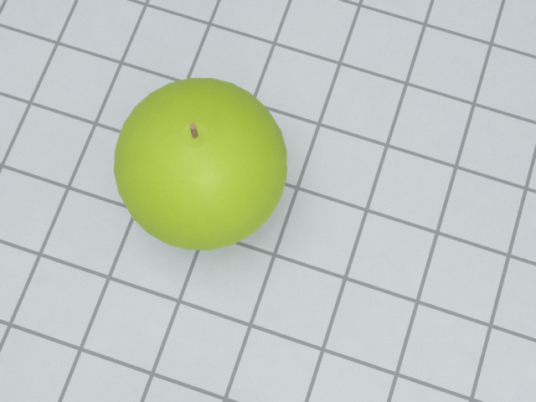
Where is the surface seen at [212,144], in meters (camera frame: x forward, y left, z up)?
(0.340, 0.022, 0.023)

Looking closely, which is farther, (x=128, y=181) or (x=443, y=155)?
(x=443, y=155)

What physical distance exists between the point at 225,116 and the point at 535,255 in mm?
165

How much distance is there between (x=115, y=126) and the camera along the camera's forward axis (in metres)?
0.417

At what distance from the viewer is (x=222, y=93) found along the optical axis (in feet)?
1.156

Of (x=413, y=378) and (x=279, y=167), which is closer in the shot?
(x=279, y=167)

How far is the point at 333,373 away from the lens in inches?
15.05

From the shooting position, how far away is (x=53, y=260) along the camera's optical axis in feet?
1.303

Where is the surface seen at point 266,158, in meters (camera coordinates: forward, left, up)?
(0.350, 0.001, 0.018)

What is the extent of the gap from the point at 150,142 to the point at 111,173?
0.073m

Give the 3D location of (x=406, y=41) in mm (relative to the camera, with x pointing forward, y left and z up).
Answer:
(431, -71, 82)

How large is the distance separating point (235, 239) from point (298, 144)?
0.075m

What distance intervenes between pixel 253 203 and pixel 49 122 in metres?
0.129

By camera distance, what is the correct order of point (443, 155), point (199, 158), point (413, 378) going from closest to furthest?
point (199, 158)
point (413, 378)
point (443, 155)

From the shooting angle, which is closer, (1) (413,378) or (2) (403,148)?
(1) (413,378)

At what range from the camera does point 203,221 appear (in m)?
0.345

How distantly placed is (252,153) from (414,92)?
4.59 inches

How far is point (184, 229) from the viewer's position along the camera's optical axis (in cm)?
34.9

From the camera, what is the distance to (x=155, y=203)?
0.344m

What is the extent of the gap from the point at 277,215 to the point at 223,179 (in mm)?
70

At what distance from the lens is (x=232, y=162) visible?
1.117ft

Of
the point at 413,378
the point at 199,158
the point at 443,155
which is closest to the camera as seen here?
the point at 199,158

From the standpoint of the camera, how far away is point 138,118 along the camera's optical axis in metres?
0.352
